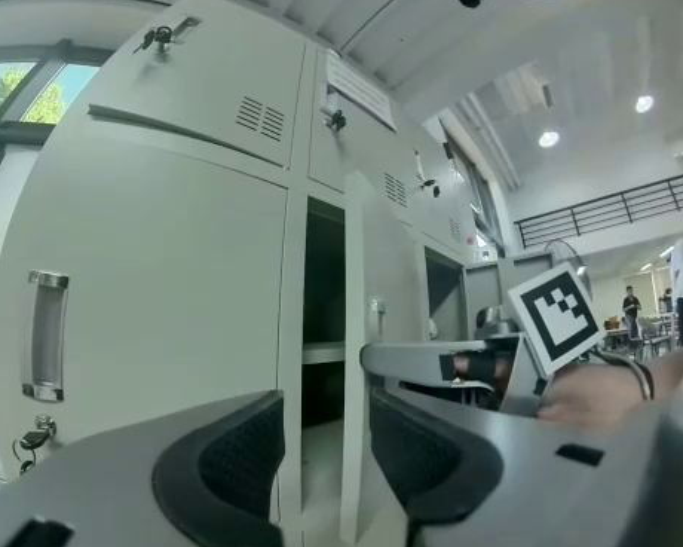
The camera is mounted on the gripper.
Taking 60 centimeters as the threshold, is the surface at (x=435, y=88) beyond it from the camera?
yes
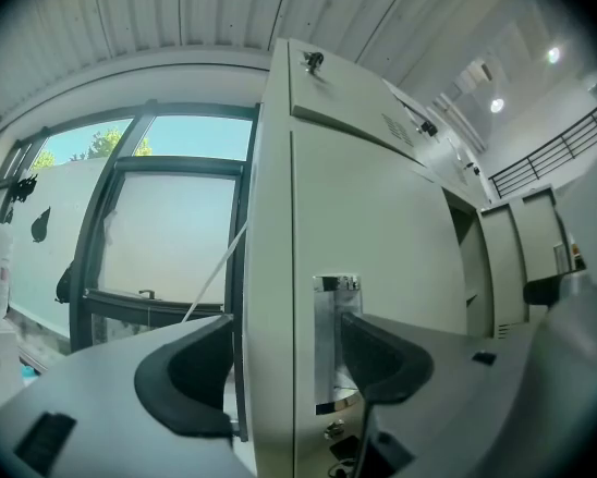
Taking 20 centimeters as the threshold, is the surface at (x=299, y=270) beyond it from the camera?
no
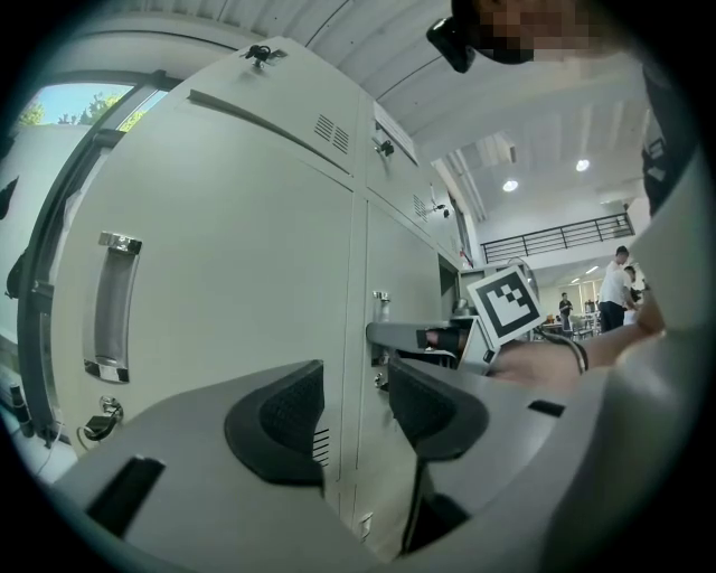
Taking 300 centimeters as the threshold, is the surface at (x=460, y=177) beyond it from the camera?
yes
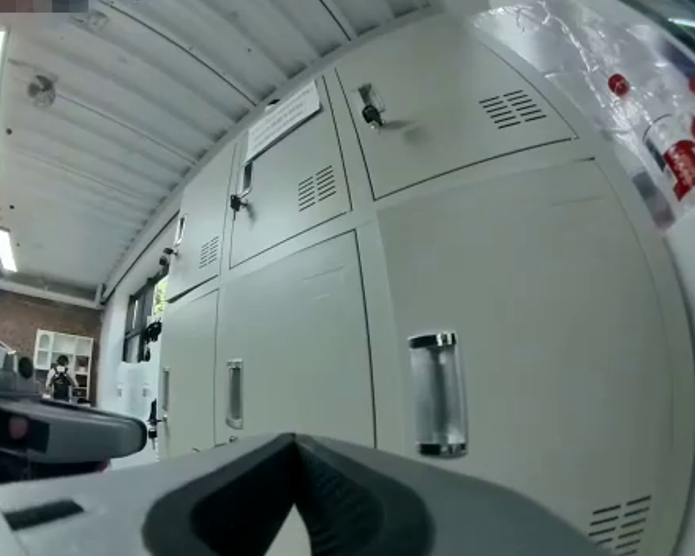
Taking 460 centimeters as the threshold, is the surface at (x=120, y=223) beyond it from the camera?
no
